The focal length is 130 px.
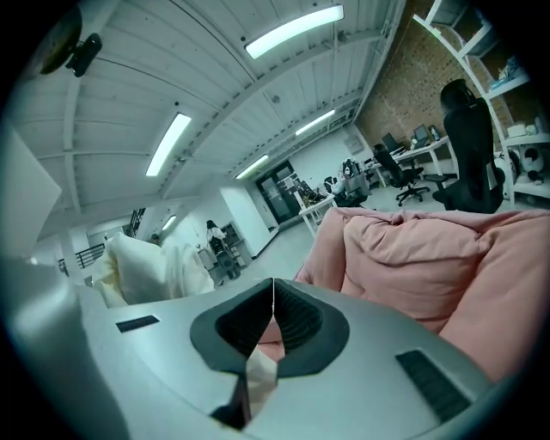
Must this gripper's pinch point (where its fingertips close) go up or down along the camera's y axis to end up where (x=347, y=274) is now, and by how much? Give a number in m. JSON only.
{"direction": "down", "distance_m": 0.138}

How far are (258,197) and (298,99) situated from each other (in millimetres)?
3645

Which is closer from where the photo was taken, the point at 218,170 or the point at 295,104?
the point at 295,104

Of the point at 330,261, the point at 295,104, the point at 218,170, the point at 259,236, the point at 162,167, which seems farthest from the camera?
the point at 259,236

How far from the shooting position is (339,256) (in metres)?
0.42

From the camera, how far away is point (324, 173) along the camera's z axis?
4.46 meters

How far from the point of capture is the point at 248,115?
2188 millimetres

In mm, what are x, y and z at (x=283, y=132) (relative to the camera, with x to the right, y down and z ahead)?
(229, -2512, 3406)

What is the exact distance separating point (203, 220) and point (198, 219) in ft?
0.80

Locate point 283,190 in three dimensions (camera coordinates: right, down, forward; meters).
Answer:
(0.293, -1.049, 4.797)

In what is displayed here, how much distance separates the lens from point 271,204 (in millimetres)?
5029

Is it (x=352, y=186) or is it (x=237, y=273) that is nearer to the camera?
(x=352, y=186)

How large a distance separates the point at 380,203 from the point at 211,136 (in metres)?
3.78

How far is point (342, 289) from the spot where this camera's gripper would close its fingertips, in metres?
0.43

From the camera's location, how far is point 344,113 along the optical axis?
3.27 metres

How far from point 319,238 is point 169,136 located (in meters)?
2.04

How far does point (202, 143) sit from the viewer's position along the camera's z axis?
1.99 meters

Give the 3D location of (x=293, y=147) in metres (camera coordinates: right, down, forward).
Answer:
(0.670, -2.624, 4.429)

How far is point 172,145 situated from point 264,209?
3988 mm

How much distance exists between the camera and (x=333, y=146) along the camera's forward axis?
166.02 inches

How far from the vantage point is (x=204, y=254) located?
4.08m

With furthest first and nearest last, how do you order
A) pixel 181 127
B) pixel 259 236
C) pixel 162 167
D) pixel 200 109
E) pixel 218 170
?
pixel 259 236, pixel 218 170, pixel 162 167, pixel 200 109, pixel 181 127

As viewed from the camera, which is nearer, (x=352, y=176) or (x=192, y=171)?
(x=352, y=176)

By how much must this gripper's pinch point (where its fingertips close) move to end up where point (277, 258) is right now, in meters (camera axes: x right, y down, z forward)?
(0.049, 0.886, 2.854)

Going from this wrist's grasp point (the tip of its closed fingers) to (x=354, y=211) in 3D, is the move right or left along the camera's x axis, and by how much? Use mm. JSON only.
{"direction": "right", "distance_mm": 270}

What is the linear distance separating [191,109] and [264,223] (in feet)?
13.07

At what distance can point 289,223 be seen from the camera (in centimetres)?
497.8
